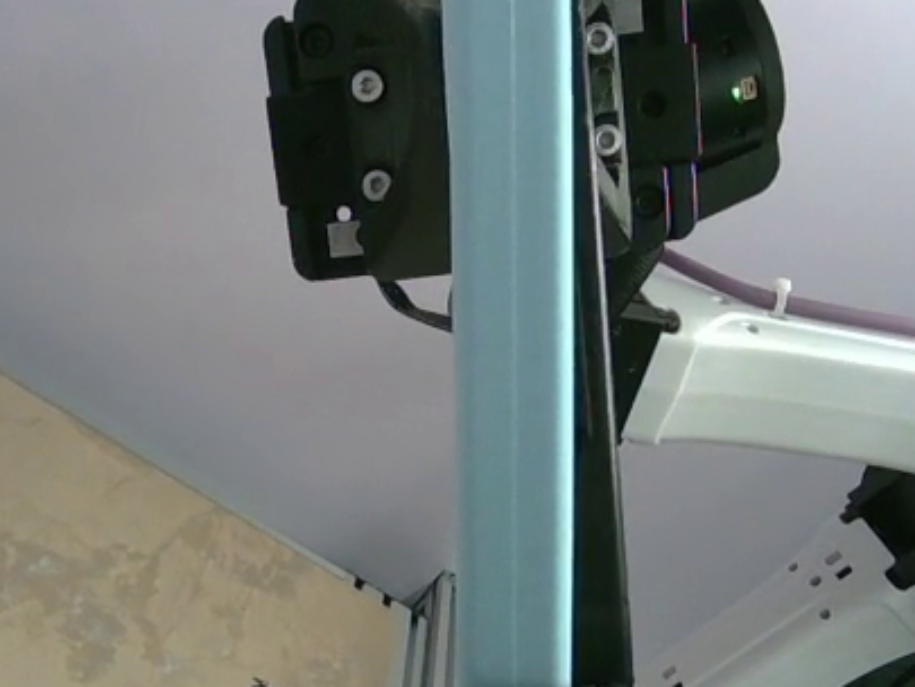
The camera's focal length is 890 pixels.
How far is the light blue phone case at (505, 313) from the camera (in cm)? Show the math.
Physical size: about 1.1 cm
Edges: (455, 315), (572, 312)
Size in the image = sqrt((572 - 455)^2 + (315 - 312)^2) = 117 px
Depth = focal length * physical size / size in the image = 890 * 1.1 / 117 = 8.4 cm
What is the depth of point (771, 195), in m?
0.658
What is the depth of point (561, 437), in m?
0.088
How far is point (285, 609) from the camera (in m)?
0.675
